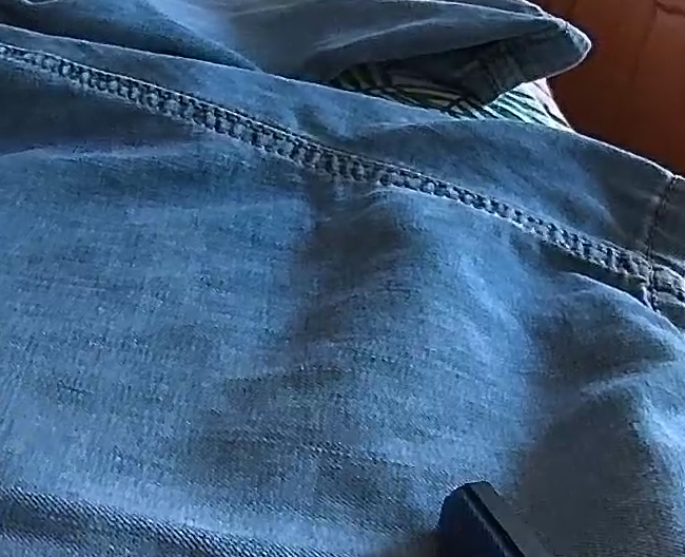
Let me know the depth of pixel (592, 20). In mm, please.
1649 millimetres
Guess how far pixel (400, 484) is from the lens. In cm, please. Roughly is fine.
13 centimetres
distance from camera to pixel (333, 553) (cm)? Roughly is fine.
11 centimetres
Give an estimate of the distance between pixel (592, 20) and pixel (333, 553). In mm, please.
1869 millimetres
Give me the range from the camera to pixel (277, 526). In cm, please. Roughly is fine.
11 centimetres
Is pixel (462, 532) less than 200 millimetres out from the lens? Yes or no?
Yes
